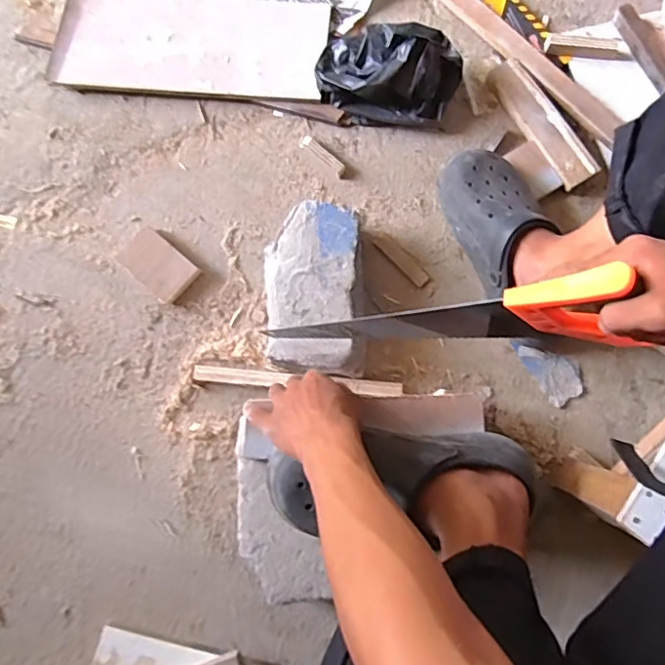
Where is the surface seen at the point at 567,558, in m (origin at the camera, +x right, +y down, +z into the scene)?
(0.283, 0.261, 0.678)

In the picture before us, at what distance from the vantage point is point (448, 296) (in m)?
0.74

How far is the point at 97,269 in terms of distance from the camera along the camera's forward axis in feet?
2.52

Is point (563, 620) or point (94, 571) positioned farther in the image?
point (94, 571)

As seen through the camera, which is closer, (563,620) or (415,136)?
(563,620)

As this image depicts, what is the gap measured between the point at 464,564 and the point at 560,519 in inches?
12.47

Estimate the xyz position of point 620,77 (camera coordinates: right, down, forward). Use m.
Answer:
(0.433, -0.383, 0.744)

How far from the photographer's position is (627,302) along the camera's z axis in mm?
363

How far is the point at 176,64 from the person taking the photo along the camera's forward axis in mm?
779

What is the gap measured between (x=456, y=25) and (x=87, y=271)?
65.0 centimetres

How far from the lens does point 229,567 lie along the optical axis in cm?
71.3

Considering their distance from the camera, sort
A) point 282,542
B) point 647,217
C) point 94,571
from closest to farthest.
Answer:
1. point 647,217
2. point 282,542
3. point 94,571

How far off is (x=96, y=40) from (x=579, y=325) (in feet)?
2.57

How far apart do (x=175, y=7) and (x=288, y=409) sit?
656 millimetres

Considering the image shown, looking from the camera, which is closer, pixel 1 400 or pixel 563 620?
pixel 563 620

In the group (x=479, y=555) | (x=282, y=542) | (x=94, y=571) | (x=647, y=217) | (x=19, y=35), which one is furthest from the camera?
(x=19, y=35)

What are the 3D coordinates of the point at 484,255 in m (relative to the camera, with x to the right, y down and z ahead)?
(0.194, -0.100, 0.675)

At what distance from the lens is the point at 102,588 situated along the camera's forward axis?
0.72 metres

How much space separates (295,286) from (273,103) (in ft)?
0.97

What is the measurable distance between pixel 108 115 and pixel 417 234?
0.49m

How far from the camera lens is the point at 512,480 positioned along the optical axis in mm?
561

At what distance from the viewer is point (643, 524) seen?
486 millimetres

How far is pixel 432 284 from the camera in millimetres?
743
